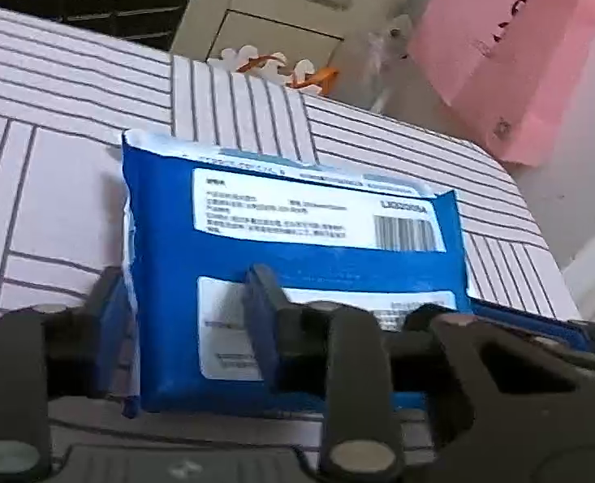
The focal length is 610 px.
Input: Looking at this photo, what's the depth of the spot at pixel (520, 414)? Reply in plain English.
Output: Looking through the camera, the spot at pixel (520, 414) is about 7.4 cm away.
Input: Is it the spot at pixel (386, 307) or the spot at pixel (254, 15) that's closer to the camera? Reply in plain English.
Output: In the comparison between the spot at pixel (386, 307) and the spot at pixel (254, 15), the closer to the camera is the spot at pixel (386, 307).
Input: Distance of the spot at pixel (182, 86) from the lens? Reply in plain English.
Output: Looking through the camera, the spot at pixel (182, 86) is about 26.9 cm away.
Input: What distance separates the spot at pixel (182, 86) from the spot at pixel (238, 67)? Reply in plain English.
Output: The straight-line distance between the spot at pixel (182, 86) and the spot at pixel (238, 67) is 92.7 cm.
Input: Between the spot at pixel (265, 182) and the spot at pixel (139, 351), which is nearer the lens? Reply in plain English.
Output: The nearer to the camera, of the spot at pixel (139, 351) and the spot at pixel (265, 182), is the spot at pixel (139, 351).
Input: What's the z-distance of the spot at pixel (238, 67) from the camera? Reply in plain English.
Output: The distance from the camera to the spot at pixel (238, 67) comes out to 115.4 cm.
